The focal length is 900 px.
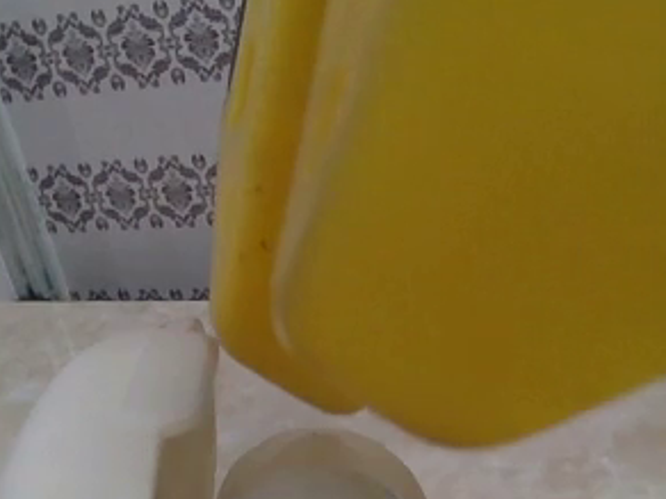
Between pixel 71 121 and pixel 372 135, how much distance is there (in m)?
0.831

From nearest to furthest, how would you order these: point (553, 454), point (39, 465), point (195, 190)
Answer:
point (39, 465), point (553, 454), point (195, 190)

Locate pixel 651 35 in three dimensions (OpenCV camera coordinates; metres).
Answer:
(0.013, -0.008, 0.037)

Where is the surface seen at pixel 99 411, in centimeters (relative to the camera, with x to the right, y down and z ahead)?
(-1.9, 1.3, 7.0)

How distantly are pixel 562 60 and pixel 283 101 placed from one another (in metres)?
0.038

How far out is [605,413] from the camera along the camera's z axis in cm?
54.5

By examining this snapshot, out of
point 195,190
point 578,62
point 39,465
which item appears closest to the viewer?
point 578,62

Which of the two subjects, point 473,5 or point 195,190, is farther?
point 195,190

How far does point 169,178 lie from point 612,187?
0.805 meters

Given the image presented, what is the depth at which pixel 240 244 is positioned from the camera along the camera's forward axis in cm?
7.5

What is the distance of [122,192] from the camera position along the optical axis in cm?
84.8

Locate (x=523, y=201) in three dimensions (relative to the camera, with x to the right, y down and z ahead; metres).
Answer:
(0.009, -0.002, 0.041)

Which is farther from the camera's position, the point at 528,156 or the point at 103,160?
the point at 103,160

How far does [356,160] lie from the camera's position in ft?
0.139

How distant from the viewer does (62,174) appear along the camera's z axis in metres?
0.859

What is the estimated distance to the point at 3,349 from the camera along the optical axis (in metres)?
0.762

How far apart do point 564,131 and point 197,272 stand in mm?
837

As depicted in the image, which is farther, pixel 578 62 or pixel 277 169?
pixel 277 169

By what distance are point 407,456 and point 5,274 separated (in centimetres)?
51.8

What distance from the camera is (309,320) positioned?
47 millimetres

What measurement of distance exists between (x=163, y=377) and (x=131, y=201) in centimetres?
79.6

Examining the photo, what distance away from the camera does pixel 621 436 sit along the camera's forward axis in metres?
0.522

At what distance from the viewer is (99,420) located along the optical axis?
0.069 m
